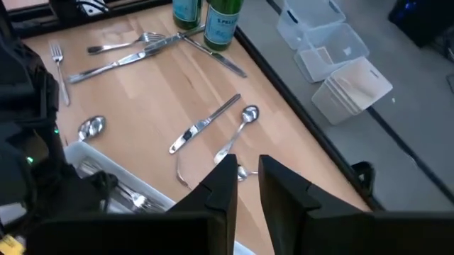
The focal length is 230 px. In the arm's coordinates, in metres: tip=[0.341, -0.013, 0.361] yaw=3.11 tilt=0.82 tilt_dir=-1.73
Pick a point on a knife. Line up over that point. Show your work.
Knife: pixel (202, 123)
Where the gripper would land: (203, 220)
Offset right in the picture: about -0.012 m
Offset up in the picture: about 0.205 m
Picture right, in the arm's axes = (cos(yaw), sin(yaw)) = (cos(3.11), sin(3.11)) = (-1.000, 0.032)
Picture up, in the arm's axes = (-sin(yaw), cos(yaw)) = (-0.032, -1.000)
Move = offset right * picture right + offset up * picture up = -0.012 * (-1.000, 0.032) + 0.205 * (-0.032, -1.000) = (0.005, -0.205) m
Goal = tip + move = (0.341, -0.013) + (0.005, -0.205) = (0.346, -0.218) m
Length of the move = sqrt(0.005^2 + (-0.205)^2) = 0.205 m
Already lined up (within 0.02 m)? 0.205 >= 0.02, so no
